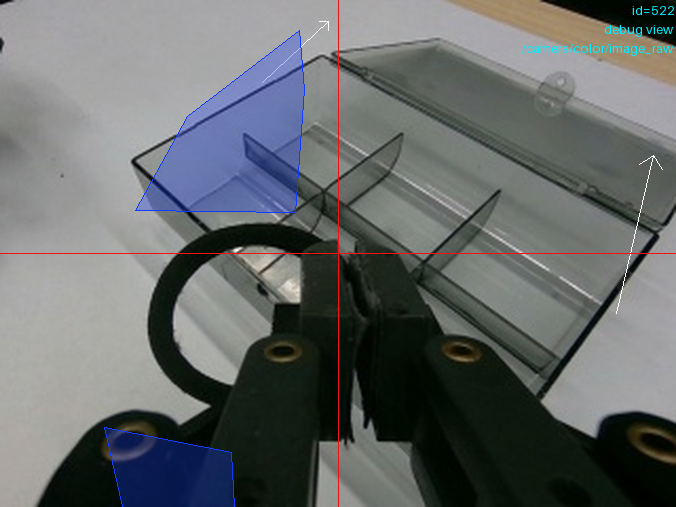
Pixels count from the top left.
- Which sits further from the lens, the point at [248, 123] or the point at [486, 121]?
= point at [486, 121]
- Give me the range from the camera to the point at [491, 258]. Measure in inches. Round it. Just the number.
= 9
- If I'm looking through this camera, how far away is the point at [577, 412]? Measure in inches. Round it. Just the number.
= 7
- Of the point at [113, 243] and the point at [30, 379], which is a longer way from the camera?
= point at [113, 243]
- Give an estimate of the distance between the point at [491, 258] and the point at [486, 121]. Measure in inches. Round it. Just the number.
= 4
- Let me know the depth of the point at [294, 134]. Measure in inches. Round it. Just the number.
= 11
